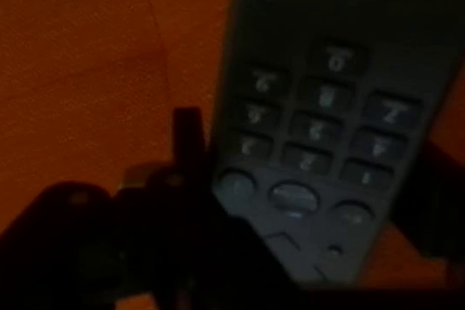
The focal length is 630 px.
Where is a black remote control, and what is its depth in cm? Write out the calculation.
Position in the image: (358, 10)
Edge pixels: (219, 88), (429, 129)
Size in the image = √((429 - 219)² + (129 - 88)²) = 214 px
Actual size ≈ 4.3 cm
Depth = focal length · actual size / size in the image = 630 · 4.3 / 214 = 12.7 cm
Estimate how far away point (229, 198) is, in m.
0.149
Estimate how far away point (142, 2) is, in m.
0.364
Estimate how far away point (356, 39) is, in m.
0.119
